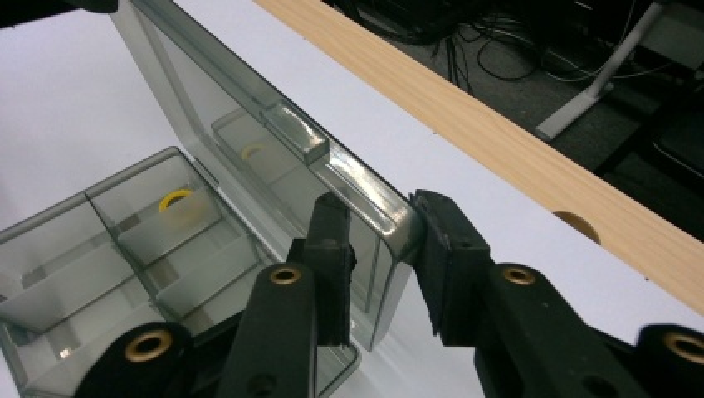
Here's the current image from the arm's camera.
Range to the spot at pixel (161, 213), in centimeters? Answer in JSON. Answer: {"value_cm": 22.9}
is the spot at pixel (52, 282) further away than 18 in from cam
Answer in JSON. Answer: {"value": false}
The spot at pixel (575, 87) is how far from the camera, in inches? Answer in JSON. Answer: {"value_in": 57.8}
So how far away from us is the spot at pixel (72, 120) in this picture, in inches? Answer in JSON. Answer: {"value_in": 12.7}
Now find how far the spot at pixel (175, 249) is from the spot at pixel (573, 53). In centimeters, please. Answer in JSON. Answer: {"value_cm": 185.1}
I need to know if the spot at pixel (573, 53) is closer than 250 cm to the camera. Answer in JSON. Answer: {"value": true}
